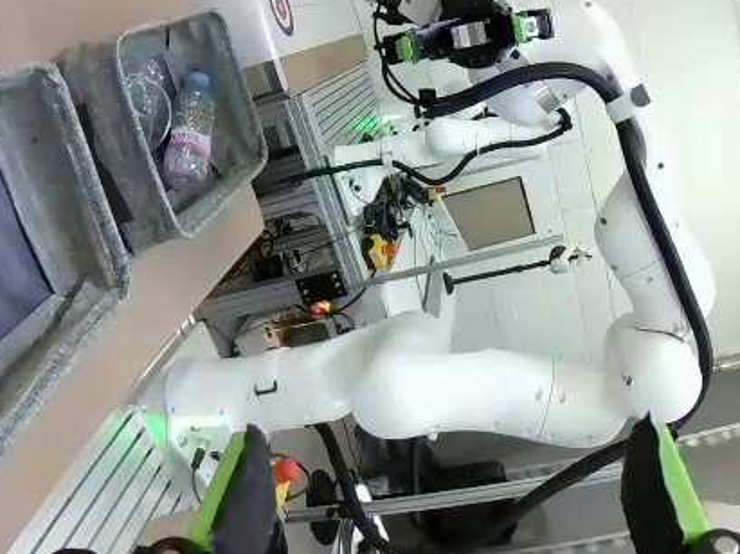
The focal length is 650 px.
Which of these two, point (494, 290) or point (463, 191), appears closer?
point (463, 191)

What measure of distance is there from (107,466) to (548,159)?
3.014 metres

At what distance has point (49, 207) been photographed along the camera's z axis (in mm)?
537

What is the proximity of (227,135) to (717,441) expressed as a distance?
3.438 meters

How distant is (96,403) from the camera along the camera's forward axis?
0.576 m

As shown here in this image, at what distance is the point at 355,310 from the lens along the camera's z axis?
242.1 centimetres

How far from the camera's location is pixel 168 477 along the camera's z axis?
2.852ft

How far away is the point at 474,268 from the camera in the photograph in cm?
321.9

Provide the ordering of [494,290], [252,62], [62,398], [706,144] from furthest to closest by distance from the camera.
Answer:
[494,290] > [706,144] > [252,62] > [62,398]

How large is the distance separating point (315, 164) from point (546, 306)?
7.340ft

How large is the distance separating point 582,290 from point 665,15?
5.288ft

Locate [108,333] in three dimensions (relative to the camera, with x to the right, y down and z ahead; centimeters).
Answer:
(-26.2, 5.7, 61.9)

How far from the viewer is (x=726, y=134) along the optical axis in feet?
10.193

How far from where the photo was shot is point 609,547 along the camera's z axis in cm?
298.6

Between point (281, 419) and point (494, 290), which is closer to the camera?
point (281, 419)

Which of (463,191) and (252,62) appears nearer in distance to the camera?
(252,62)

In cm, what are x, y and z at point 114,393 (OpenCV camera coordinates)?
(-25.2, 11.3, 60.3)

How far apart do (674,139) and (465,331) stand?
164.3cm

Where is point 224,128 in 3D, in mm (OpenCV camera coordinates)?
(-201, -202, 866)

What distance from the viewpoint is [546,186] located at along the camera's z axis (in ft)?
11.172

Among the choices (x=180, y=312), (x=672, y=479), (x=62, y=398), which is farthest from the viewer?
(x=180, y=312)

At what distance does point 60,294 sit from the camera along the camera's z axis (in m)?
0.541

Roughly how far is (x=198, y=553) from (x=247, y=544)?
0.74 inches
